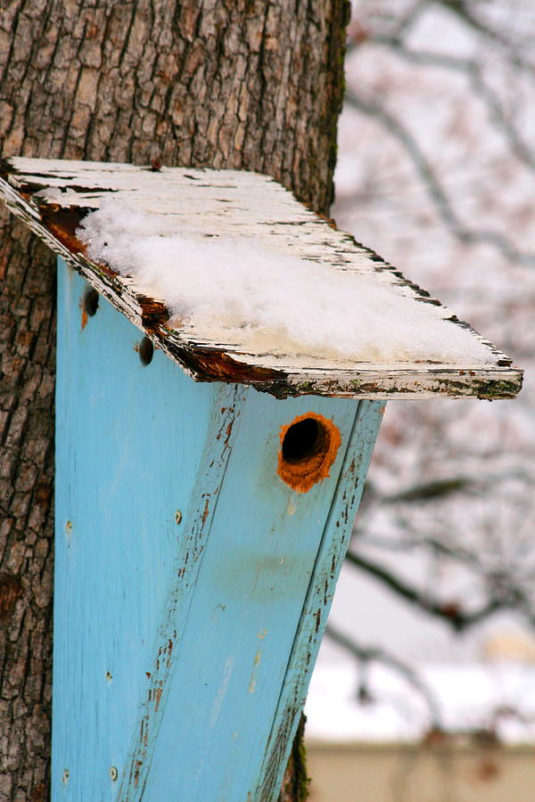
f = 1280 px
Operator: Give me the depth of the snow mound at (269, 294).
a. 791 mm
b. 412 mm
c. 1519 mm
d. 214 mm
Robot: a.
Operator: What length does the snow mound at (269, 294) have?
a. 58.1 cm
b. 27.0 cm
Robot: b.
